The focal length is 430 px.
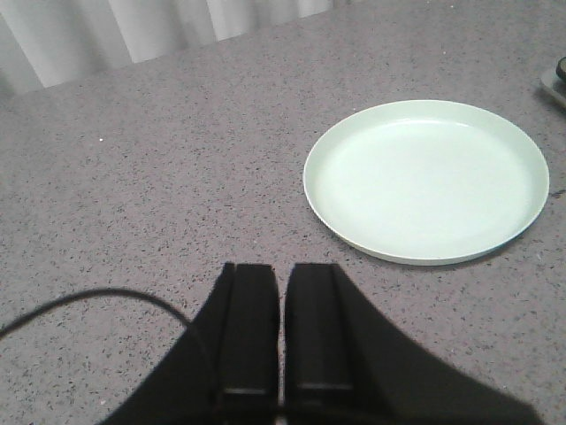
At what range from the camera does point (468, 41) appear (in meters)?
0.509

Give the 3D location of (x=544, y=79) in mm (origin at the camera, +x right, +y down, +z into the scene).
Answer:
(236, -103, 395)

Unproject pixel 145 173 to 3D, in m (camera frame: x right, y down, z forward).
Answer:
(-0.139, -0.020, 0.437)

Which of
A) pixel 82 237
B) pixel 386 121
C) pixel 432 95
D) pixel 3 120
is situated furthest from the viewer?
pixel 3 120

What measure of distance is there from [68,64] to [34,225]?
0.308 metres

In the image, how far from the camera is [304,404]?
76 mm

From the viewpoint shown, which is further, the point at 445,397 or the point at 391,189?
the point at 391,189

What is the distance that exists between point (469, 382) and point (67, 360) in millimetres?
306

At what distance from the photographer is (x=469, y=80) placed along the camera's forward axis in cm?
45.4

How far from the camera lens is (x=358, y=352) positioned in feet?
0.250

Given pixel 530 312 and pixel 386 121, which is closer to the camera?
pixel 530 312

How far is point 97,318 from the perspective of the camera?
322mm

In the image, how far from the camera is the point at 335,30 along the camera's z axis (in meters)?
0.589

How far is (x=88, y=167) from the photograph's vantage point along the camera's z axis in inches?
18.16

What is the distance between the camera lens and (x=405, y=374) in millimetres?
69

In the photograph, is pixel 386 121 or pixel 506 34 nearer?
pixel 386 121

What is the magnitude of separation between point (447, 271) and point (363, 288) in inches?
2.31

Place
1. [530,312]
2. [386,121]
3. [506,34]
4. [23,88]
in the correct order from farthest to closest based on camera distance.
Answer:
1. [23,88]
2. [506,34]
3. [386,121]
4. [530,312]

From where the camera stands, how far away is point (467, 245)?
12.08 inches

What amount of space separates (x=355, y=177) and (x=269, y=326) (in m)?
0.297

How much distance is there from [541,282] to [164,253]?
274 mm

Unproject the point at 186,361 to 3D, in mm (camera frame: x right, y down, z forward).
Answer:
(-17, 29, 75)

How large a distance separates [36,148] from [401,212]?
1.379 feet
